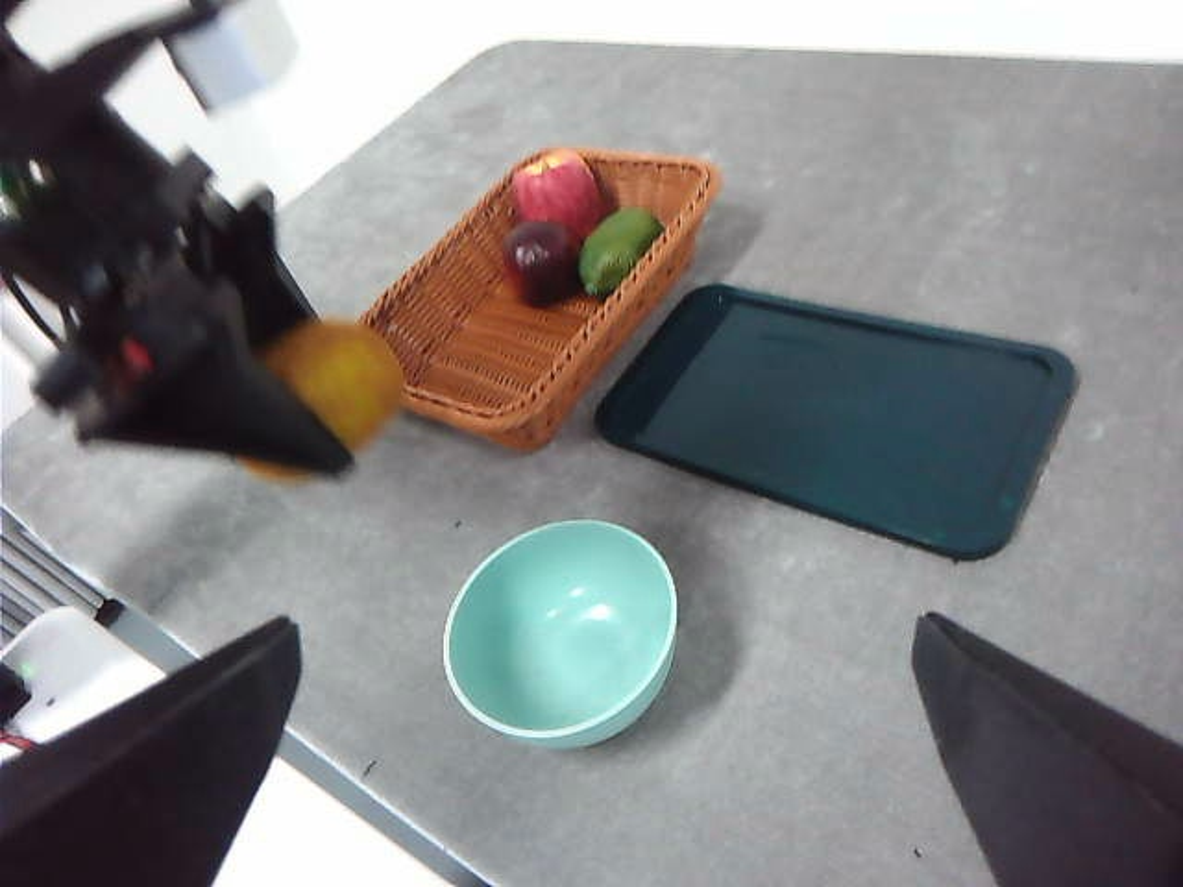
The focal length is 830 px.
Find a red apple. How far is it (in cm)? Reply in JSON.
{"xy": [557, 189], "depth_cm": 65.4}
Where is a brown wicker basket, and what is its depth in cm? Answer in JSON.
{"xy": [500, 368], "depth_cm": 62.4}
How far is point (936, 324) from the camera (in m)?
0.56
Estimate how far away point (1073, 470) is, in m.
0.46
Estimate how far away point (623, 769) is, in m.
0.41
